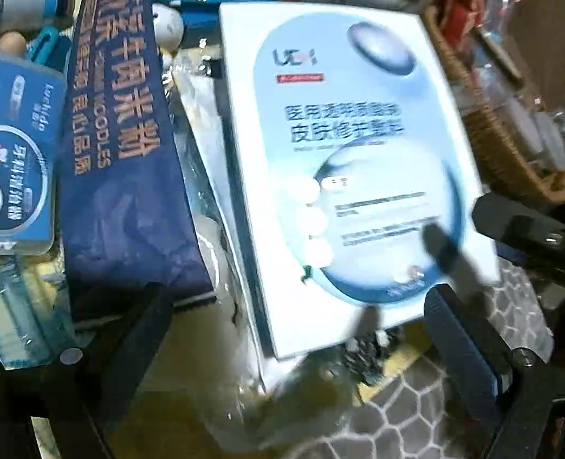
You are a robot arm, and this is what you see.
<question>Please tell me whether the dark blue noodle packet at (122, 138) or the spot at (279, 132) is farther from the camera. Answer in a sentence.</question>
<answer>The spot at (279, 132) is the farther one.</answer>
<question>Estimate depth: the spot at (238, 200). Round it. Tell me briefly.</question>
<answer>Close to 15 centimeters.</answer>
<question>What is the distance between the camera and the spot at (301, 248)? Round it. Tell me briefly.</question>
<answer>About 14 centimeters from the camera.</answer>
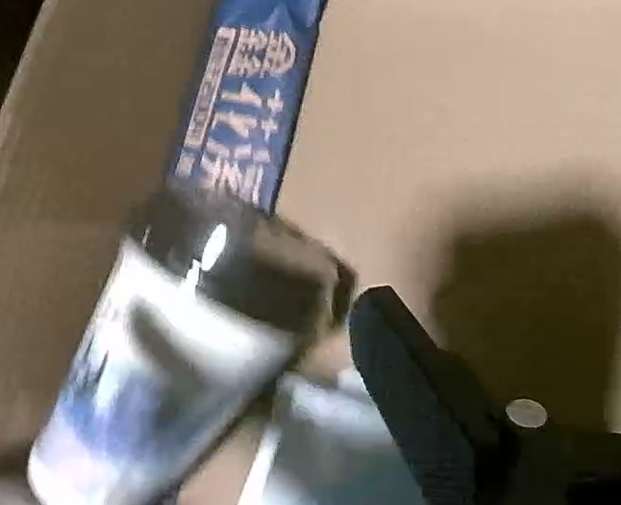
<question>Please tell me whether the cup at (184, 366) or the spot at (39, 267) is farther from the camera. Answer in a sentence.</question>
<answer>The spot at (39, 267) is the farther one.</answer>
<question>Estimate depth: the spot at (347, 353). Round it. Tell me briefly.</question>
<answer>Close to 23 centimeters.</answer>
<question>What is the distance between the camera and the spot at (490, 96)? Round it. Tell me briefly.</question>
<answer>About 23 centimeters from the camera.</answer>
